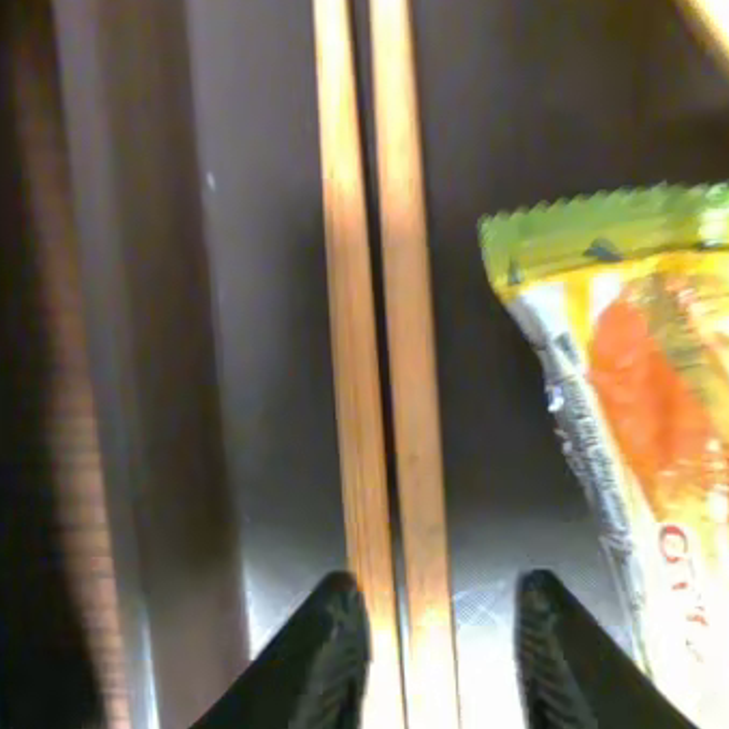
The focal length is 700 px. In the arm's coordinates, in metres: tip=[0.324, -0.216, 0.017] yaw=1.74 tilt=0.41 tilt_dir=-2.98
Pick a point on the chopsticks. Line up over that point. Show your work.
Chopsticks: at (413, 340)
Where the gripper would land: (424, 561)
Offset right in the picture ≈ -0.002 m
Offset up in the picture ≈ 0.036 m
Picture right, in the arm's axes = (cos(yaw), sin(yaw)) = (cos(1.74), sin(1.74)) = (-0.168, 0.986)
Picture up, in the arm's axes = (-sin(yaw), cos(yaw)) = (-0.986, -0.168)
Move = offset right * picture right + offset up * picture up = -0.002 * (-0.168, 0.986) + 0.036 * (-0.986, -0.168) = (-0.035, -0.008) m
Target = tip + move = (0.324, -0.216) + (-0.035, -0.008) = (0.289, -0.224) m
Distance to move = sqrt((-0.035)^2 + (-0.008)^2) = 0.036 m
Lined up before the move (within 0.02 m)? 0.036 >= 0.02, so no
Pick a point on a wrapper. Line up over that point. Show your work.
Wrapper: at (708, 422)
Where the gripper would land: (424, 561)
Offset right in the picture ≈ 0.043 m
Offset up in the picture ≈ 0.024 m
Picture right, in the arm's axes = (cos(yaw), sin(yaw)) = (cos(1.74), sin(1.74)) = (-0.168, 0.986)
Picture up, in the arm's axes = (-sin(yaw), cos(yaw)) = (-0.986, -0.168)
Move = offset right * picture right + offset up * picture up = 0.043 * (-0.168, 0.986) + 0.024 * (-0.986, -0.168) = (-0.031, 0.038) m
Target = tip + move = (0.324, -0.216) + (-0.031, 0.038) = (0.293, -0.178) m
Distance to move = sqrt((-0.031)^2 + 0.038^2) = 0.049 m
Lined up before the move (within 0.02 m)? 0.049 >= 0.02, so no
